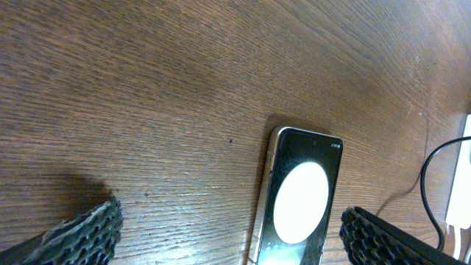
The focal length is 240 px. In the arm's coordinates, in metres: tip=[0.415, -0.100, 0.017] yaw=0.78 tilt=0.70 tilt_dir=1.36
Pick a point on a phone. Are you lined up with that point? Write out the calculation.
Phone: at (305, 151)
Going straight down, the gripper lands at: (197, 194)
Offset right in the image ≈ 0.071 m
Offset up in the image ≈ 0.017 m
Image right, in the arm's axes = (cos(yaw), sin(yaw)) = (cos(0.78), sin(0.78)) = (0.711, 0.703)
Image up, in the arm's axes = (-sin(yaw), cos(yaw)) = (-0.703, 0.711)
Move = offset right * image right + offset up * image up = 0.071 * (0.711, 0.703) + 0.017 * (-0.703, 0.711) = (0.039, 0.062) m
Target = tip + move = (0.415, -0.100) + (0.039, 0.062) = (0.454, -0.038) m
Length of the move = sqrt(0.039^2 + 0.062^2) = 0.073 m
Lined up (within 0.02 m)? 0.073 >= 0.02, so no
